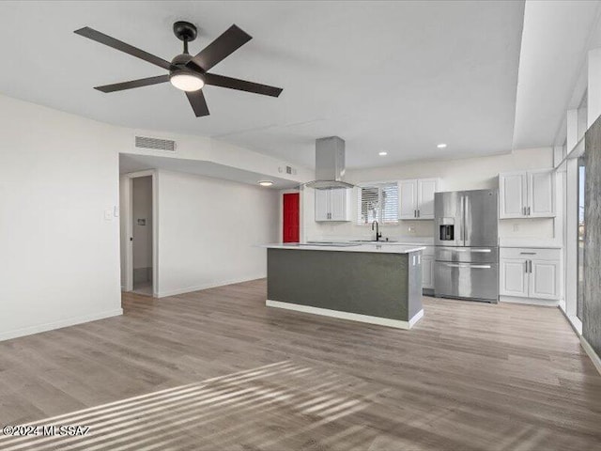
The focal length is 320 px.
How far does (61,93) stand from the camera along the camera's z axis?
133 inches

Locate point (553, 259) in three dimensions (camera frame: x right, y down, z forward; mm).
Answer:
(3932, 533, 4961)

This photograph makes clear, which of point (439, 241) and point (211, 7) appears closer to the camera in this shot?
point (211, 7)

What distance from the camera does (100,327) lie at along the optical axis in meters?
3.90

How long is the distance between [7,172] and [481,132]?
5.93 meters

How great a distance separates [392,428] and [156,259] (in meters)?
4.91

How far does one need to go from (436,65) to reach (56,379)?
13.3 feet

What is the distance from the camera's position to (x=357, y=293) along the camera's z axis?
420cm

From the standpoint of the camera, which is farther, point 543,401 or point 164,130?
point 164,130

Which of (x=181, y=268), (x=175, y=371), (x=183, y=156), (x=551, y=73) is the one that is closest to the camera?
(x=175, y=371)

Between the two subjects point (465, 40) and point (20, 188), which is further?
point (20, 188)

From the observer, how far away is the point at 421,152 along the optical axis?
586 cm

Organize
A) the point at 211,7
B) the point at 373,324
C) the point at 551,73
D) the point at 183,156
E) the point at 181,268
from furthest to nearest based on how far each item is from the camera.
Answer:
1. the point at 181,268
2. the point at 183,156
3. the point at 373,324
4. the point at 551,73
5. the point at 211,7

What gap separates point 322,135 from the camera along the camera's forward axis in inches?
190

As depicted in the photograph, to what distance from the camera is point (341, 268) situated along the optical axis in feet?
14.3

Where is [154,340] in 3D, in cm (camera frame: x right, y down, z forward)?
(-156, 123, 342)

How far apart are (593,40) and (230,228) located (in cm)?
621

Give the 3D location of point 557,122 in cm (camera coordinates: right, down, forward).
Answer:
(348, -139, 432)

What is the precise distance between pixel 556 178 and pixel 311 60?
15.8 ft

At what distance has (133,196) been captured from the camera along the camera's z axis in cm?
712

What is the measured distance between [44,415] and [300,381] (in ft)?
5.63

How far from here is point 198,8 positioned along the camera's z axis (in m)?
2.07

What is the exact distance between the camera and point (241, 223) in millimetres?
7422
